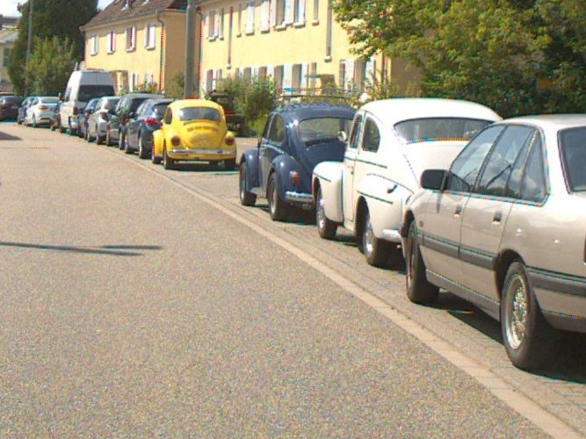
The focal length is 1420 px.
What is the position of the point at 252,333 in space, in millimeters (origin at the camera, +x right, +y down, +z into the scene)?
(-275, 718, 9561)

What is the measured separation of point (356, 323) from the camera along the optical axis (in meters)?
10.1

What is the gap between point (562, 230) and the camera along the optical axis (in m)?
7.82

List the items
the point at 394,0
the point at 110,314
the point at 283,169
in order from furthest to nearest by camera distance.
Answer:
the point at 394,0
the point at 283,169
the point at 110,314

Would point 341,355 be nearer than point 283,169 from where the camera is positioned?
Yes

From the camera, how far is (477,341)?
30.7 feet

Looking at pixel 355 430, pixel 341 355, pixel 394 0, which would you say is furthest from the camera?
pixel 394 0

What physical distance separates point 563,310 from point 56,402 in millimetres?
2833

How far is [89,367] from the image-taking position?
8.20 m

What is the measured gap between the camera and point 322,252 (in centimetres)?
1445

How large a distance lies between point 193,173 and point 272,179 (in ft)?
32.9

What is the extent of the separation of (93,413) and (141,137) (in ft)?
95.5

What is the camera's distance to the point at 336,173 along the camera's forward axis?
15550 millimetres

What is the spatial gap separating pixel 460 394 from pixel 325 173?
323 inches

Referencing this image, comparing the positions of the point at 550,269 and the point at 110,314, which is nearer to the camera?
the point at 550,269

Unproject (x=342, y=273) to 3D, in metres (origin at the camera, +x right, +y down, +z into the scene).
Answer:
(0.44, 0.46, 12.98)

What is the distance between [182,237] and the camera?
15.9 metres

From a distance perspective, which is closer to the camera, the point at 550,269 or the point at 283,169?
the point at 550,269

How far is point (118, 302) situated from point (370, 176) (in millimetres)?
3583

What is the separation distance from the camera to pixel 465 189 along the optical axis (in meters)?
10.2

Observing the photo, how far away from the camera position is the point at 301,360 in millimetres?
8624

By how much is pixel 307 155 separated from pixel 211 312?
7865 mm

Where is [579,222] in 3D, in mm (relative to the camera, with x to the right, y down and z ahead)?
(1511, 8, 7751)
